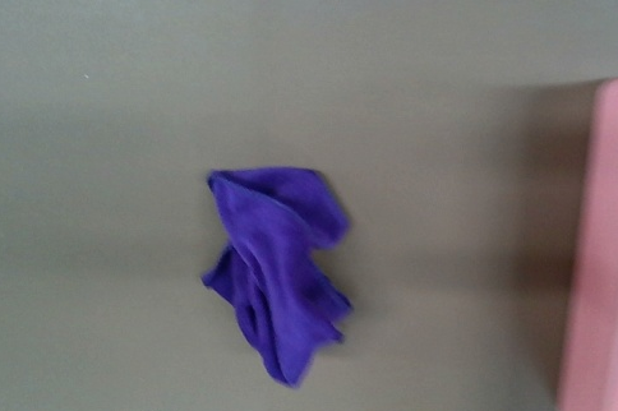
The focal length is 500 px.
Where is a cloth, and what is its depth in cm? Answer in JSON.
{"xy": [275, 266], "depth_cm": 34.6}
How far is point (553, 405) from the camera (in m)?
0.46
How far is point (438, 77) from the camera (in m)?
0.35
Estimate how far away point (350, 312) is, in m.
0.41
